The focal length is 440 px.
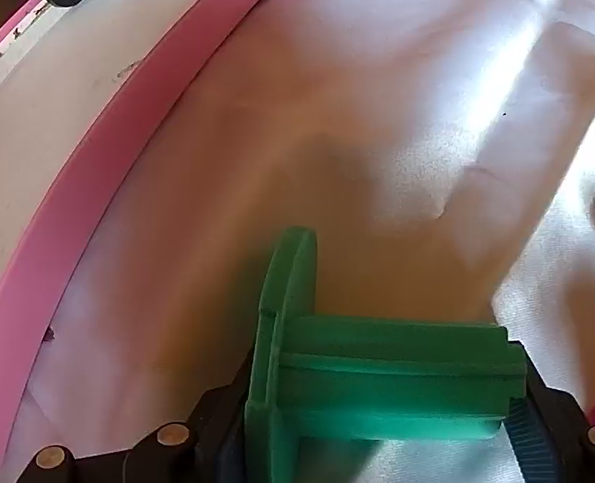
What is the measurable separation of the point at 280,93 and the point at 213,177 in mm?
45

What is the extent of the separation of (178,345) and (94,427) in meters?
0.041

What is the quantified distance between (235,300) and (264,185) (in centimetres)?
4.1

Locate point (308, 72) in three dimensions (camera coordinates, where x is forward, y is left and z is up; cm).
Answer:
(17.5, -0.3, 7.0)

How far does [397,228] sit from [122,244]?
96 millimetres

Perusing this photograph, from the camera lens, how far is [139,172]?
0.166 metres

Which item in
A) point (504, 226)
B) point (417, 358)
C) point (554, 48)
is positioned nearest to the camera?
point (417, 358)

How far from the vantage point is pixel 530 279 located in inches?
4.71

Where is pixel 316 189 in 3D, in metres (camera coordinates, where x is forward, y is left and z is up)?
(0.146, -0.006, 0.017)

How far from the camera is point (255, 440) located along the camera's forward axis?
0.278 feet

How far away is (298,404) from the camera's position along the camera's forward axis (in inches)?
3.58

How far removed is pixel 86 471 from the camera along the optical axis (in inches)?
2.92

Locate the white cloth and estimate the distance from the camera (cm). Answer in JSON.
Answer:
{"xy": [432, 76], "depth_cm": 16.3}

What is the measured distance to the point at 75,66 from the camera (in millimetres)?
220

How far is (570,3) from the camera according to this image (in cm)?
17.6

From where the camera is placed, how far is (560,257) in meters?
0.121

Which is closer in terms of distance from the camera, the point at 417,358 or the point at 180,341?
the point at 417,358

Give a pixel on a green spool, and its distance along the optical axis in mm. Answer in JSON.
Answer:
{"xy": [374, 368], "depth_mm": 90}

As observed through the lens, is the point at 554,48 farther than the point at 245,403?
Yes
